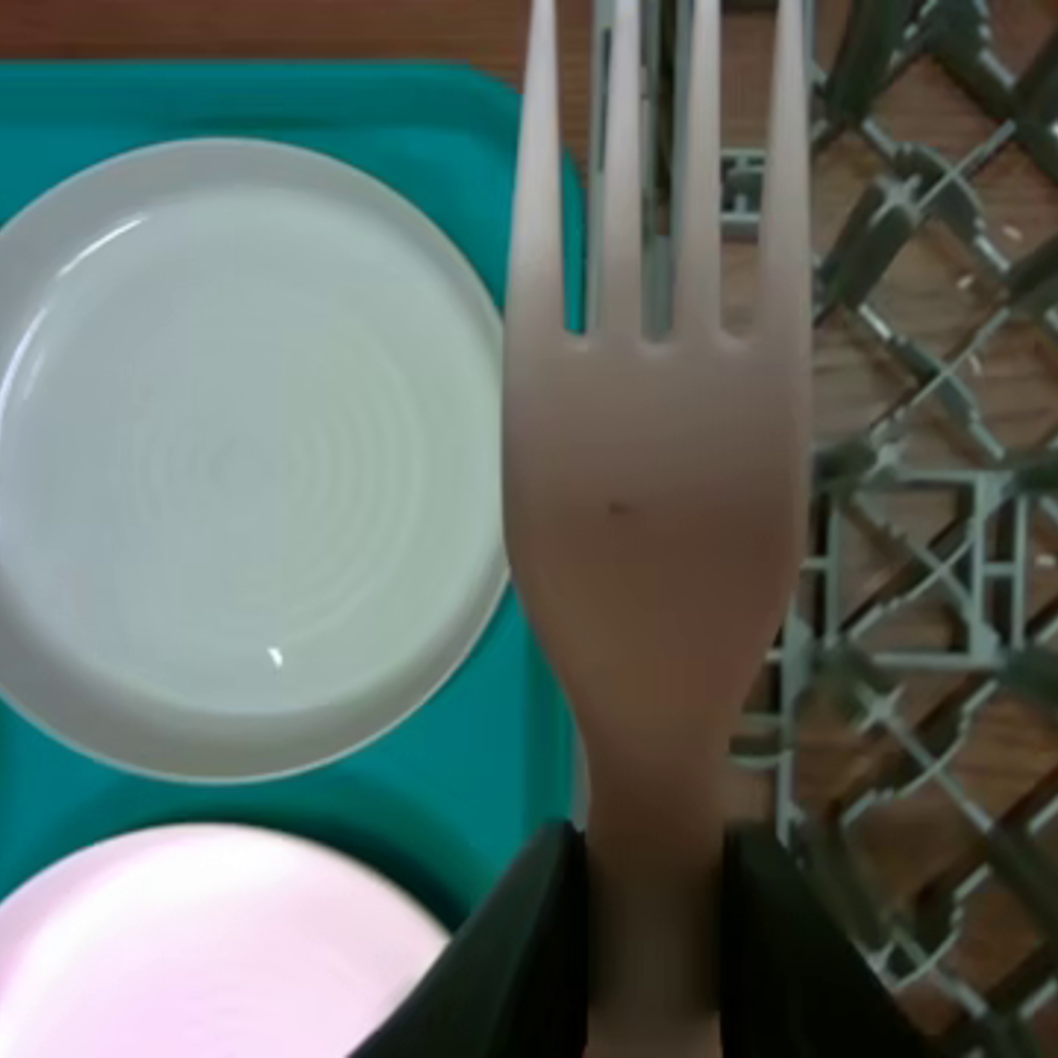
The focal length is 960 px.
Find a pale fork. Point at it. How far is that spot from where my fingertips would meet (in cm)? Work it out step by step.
Where the fingertips would meet: at (648, 874), depth ≈ 9.5 cm
Pale fork: at (653, 427), depth ≈ 9.2 cm
Forward = object depth - fingertip depth = 9.2 - 9.5 = -0.3 cm
Right of the fingertips ≈ 0.1 cm
Down from the fingertips ≈ -4.4 cm
Distance = √(forward² + right² + down²) = √((-0.3)² + 0.1² + (-4.4)²) = 4.4 cm
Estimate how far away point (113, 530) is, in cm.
29.2
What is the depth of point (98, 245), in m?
0.288
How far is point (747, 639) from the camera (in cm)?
9.1
